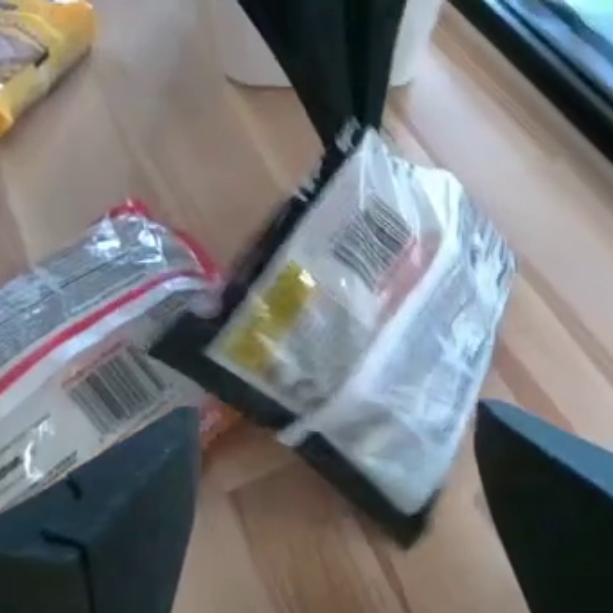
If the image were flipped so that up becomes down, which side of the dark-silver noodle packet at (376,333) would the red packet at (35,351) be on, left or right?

left

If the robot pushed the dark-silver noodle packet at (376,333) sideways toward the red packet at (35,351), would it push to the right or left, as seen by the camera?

left

